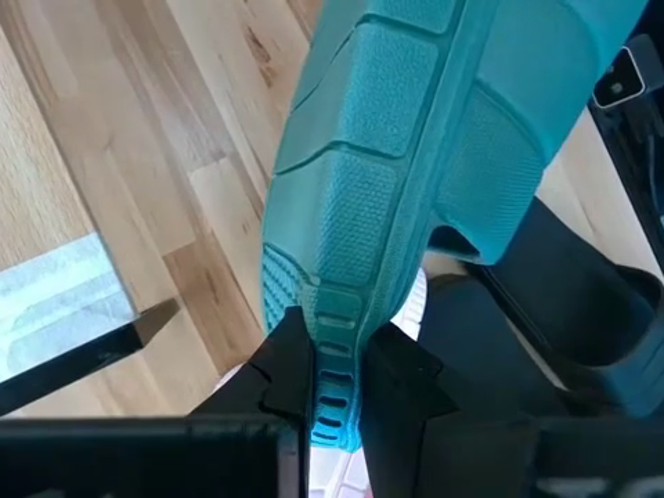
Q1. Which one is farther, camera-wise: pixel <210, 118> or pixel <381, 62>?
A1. The farther one is pixel <210, 118>.

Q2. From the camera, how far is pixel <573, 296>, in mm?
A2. I'd say 394 mm.

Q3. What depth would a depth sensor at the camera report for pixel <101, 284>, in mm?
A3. Roughly 190 mm from the viewpoint.

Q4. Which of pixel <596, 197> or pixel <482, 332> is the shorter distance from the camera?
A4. The nearer one is pixel <482, 332>.

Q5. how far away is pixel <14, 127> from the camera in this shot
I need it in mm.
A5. 310 mm.

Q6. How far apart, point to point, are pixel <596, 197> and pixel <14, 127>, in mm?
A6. Close to 495 mm.

